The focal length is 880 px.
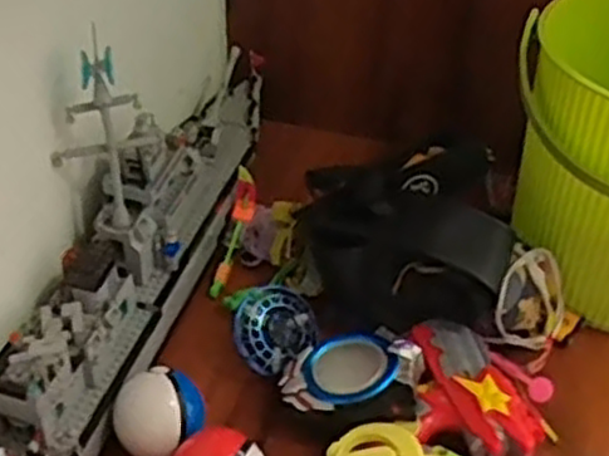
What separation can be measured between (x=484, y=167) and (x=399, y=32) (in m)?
0.183

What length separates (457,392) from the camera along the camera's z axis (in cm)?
73.6

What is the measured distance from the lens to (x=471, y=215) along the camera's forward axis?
79.7 cm

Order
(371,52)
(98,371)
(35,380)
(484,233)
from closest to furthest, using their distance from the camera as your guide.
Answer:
(35,380) < (98,371) < (484,233) < (371,52)

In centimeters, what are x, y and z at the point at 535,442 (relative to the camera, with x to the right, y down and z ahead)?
(18.1, 16.8, 70.5)

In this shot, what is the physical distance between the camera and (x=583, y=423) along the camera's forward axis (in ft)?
2.458

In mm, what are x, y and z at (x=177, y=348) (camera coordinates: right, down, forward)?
(-124, 118, 861)

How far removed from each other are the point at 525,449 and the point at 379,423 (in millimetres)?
115

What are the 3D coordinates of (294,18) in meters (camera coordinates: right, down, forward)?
(-0.012, -0.244, 1.018)

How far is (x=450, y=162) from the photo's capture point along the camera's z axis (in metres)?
0.977

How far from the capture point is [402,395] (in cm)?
72.3

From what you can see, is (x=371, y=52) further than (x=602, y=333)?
Yes

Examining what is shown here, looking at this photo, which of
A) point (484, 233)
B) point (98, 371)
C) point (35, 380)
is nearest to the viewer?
point (35, 380)

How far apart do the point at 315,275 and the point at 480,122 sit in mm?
325

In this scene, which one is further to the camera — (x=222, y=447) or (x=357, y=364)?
(x=357, y=364)

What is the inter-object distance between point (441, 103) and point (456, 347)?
0.370 meters

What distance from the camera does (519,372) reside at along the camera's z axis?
0.785m

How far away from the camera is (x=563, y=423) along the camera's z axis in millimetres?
751

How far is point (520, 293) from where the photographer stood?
31.59 inches

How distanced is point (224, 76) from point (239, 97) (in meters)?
0.041

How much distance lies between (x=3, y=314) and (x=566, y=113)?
1.625 feet

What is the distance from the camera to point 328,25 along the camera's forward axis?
40.09 inches

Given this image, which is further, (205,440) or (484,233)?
(484,233)
